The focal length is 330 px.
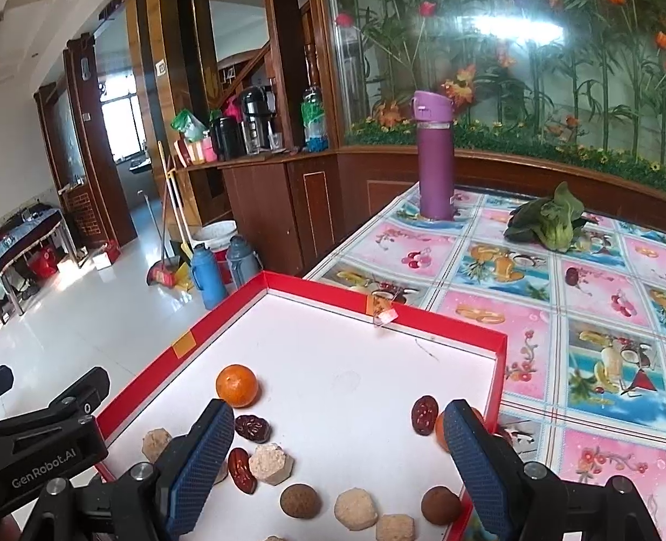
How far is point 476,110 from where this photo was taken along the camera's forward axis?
47.01 inches

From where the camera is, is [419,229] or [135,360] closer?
[419,229]

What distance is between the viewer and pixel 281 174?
4.829 feet

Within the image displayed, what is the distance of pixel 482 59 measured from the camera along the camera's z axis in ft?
3.414

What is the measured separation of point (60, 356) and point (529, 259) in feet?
7.838

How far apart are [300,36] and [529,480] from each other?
6.035ft

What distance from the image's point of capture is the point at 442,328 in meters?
0.280

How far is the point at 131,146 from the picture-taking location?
4.259 m

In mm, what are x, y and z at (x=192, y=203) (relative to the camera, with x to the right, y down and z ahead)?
(-891, -451, 1972)

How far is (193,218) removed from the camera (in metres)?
2.033

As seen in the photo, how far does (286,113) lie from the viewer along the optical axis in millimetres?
1473

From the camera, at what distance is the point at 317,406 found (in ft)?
0.769

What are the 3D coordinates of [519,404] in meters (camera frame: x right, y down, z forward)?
(0.149, 0.102, 0.218)

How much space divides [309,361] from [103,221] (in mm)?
3738

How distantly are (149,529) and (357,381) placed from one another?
218mm

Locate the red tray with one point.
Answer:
[496, 360]

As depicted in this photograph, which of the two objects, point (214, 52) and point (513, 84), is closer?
point (513, 84)

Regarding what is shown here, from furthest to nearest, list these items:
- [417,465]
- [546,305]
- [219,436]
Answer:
1. [546,305]
2. [417,465]
3. [219,436]
